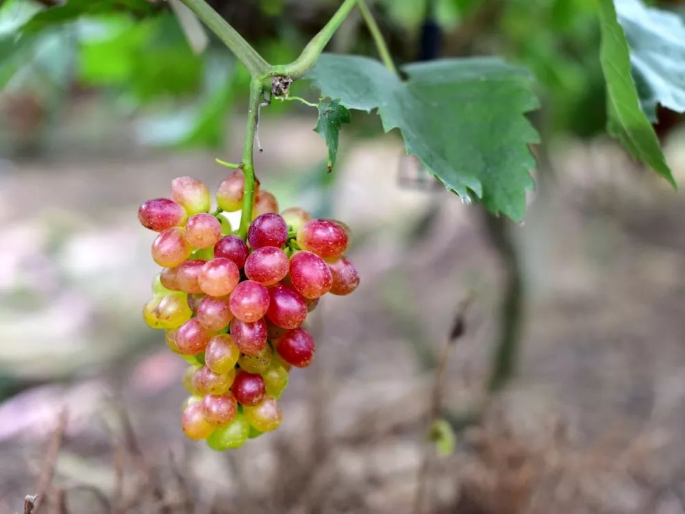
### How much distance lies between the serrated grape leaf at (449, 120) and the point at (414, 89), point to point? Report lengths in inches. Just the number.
1.1

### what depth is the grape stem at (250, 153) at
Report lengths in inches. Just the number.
15.0

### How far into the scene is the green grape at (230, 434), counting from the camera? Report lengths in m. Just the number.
0.417

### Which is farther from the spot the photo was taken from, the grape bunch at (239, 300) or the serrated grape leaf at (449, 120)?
serrated grape leaf

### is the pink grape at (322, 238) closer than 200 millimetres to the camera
nope

